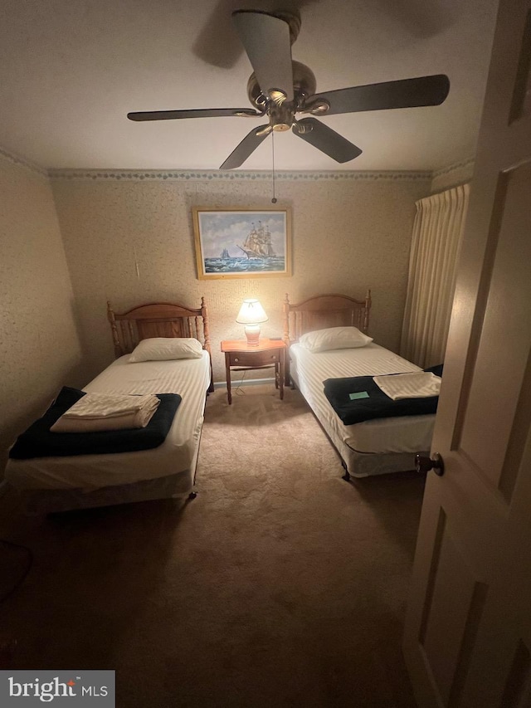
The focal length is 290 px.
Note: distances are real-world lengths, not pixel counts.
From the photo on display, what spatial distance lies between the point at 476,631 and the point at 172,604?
125 centimetres

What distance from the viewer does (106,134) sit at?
2.05 metres

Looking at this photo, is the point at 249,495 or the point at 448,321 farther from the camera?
the point at 448,321

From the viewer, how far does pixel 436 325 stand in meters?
3.03

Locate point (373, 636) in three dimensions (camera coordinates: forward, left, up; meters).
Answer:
(1.22, -0.46, -1.20)

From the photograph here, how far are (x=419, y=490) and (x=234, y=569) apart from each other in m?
1.29

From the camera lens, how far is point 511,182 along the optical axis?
59 cm

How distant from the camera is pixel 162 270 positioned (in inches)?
125

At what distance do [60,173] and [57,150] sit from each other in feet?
1.87

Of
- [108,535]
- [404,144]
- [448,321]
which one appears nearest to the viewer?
[108,535]

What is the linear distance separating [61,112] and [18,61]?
46cm

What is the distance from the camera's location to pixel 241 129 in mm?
2016

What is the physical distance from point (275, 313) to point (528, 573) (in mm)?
3076

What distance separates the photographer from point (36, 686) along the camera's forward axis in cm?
107

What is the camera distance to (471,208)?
71 cm

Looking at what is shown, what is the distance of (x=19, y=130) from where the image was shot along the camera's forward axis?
6.39ft

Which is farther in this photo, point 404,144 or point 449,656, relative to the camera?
point 404,144

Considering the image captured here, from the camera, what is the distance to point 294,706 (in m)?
1.04

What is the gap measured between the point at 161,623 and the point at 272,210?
335 cm

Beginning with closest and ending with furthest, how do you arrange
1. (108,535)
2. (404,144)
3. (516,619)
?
(516,619) → (108,535) → (404,144)

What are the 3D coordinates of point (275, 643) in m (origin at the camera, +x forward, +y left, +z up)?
(1.21, -0.04, -1.22)

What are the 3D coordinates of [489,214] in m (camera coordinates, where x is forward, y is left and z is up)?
(0.63, -0.49, 0.31)

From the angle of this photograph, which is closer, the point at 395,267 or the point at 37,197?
the point at 37,197
